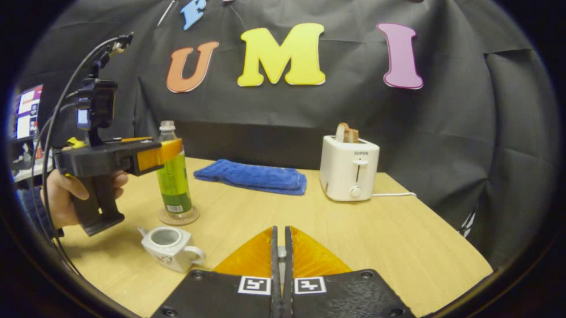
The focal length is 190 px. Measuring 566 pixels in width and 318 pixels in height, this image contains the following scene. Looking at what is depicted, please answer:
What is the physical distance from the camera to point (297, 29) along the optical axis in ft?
1.873

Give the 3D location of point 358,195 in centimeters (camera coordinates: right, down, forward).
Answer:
(19.0, 10.8, 43.3)

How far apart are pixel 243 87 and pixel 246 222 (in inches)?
23.04

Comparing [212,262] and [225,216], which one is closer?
[212,262]

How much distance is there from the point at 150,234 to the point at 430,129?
31.37 inches

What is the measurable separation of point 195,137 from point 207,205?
1.648ft

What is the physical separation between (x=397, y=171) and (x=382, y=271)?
0.506 m

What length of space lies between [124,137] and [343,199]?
4.003ft

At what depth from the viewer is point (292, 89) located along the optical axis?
2.087 feet

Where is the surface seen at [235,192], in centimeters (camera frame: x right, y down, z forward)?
(-13.2, 10.9, 50.2)

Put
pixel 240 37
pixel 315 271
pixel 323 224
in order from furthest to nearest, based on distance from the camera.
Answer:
pixel 240 37 → pixel 323 224 → pixel 315 271

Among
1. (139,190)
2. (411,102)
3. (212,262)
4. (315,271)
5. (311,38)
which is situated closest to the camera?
(315,271)

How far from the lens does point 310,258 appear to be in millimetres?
99

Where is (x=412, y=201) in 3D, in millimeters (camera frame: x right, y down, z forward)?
(362, 144, 414)

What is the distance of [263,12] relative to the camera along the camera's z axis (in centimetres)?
58.9

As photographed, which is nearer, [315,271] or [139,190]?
[315,271]

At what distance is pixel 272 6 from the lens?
0.575 metres

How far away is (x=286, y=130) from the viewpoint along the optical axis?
67.4 cm

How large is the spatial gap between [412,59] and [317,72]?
0.367 meters

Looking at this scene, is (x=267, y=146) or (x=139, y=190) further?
(x=267, y=146)

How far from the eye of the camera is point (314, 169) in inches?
27.38

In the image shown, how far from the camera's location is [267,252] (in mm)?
106

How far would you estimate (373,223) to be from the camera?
34.3 cm
